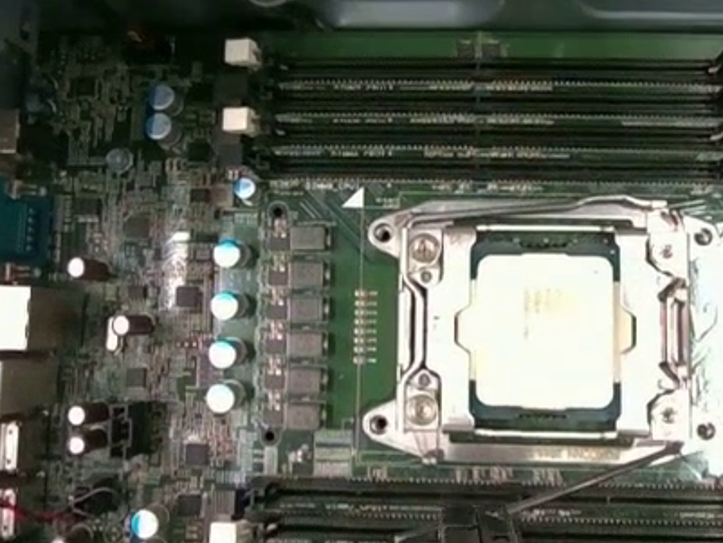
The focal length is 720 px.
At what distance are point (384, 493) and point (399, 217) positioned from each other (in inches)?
3.13

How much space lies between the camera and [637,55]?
205 millimetres

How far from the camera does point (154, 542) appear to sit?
211 mm

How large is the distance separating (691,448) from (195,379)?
14.5 centimetres

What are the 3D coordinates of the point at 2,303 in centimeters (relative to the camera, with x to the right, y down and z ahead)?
(-9.3, 0.8, 19.6)

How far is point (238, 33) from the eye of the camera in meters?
0.223

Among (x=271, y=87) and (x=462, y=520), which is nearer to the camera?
(x=462, y=520)

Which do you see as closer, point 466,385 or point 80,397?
point 466,385

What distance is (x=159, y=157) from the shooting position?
0.224m

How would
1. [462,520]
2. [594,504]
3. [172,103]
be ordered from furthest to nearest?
[172,103]
[594,504]
[462,520]

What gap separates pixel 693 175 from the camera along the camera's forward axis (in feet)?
0.654

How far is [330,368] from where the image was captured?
0.697 ft

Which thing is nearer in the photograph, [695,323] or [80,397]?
[695,323]

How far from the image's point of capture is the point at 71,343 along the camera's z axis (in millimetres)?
222

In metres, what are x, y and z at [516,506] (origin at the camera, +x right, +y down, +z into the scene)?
(0.043, 0.065, 0.197)

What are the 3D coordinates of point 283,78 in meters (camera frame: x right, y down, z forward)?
(-0.023, -0.058, 0.216)

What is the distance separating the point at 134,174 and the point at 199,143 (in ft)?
0.072

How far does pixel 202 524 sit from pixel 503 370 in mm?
98

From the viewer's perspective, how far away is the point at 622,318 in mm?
195

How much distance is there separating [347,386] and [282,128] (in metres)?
0.079

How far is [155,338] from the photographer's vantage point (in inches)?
8.67

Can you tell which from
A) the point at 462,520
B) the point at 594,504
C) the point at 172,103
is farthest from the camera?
the point at 172,103

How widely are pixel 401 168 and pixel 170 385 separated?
0.094 metres
